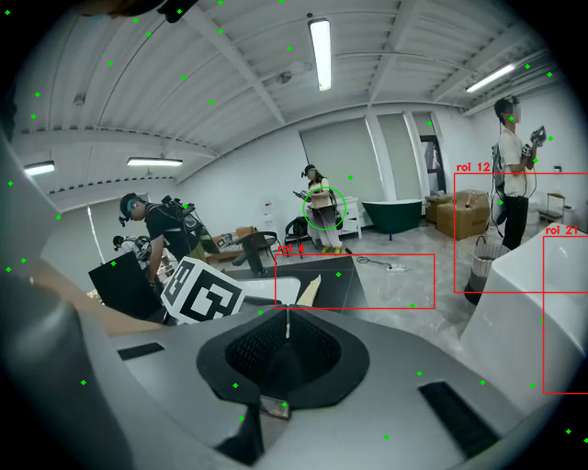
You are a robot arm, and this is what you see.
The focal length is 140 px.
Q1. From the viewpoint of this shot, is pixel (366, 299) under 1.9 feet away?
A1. Nope.

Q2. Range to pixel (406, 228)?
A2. That's 7.2 feet.

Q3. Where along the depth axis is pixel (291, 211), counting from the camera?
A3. It's roughly 10.5 feet from the lens.

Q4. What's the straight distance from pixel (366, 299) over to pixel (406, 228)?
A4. I'd say 6.4 feet.

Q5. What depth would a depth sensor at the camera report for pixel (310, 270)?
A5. About 1.7 feet from the camera.

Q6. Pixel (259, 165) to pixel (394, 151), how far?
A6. It's about 10.1 feet.

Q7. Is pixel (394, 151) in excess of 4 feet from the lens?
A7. Yep.

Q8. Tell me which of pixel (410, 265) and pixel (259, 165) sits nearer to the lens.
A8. Pixel (410, 265) is in front.

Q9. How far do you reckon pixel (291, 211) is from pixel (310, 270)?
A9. Looks like 9.0 feet.

